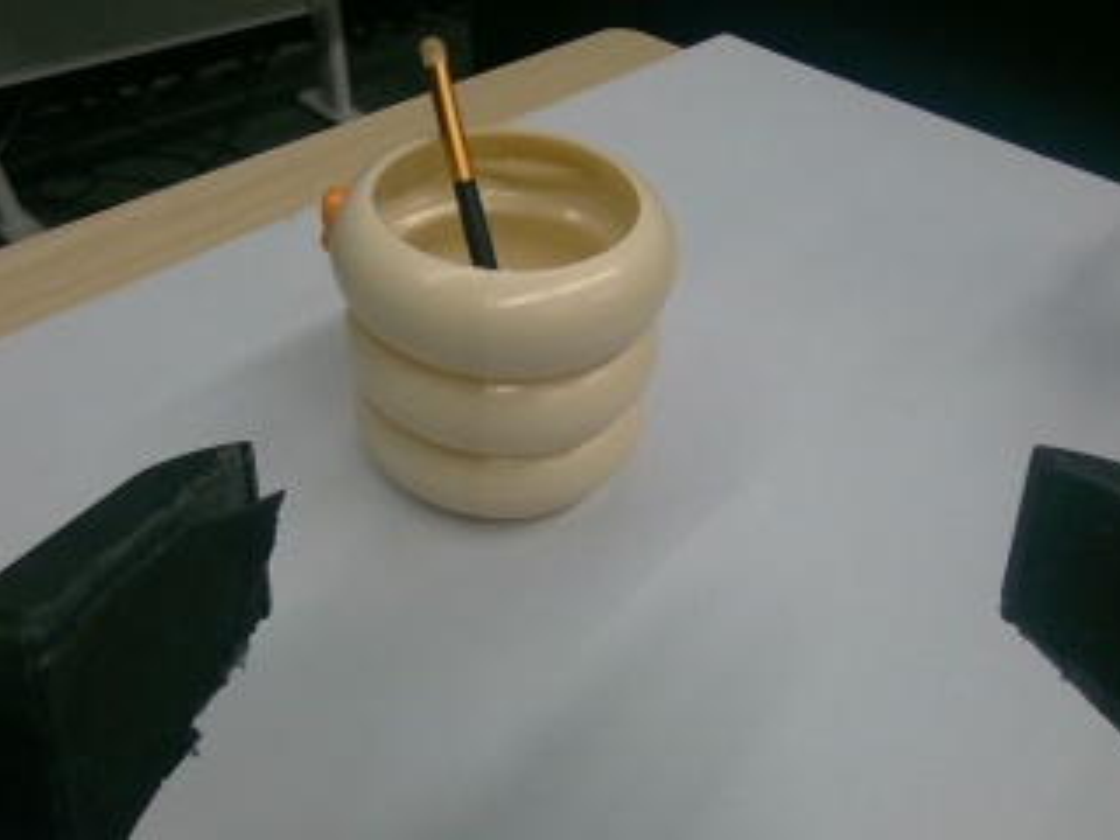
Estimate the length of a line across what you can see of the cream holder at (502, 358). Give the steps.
Physical size: about 12.8 cm
Edges: (500, 131), (500, 516)
Size in the image = 516 - 131 = 385 px
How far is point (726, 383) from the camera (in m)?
0.324
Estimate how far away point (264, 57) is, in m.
2.085
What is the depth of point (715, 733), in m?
0.222
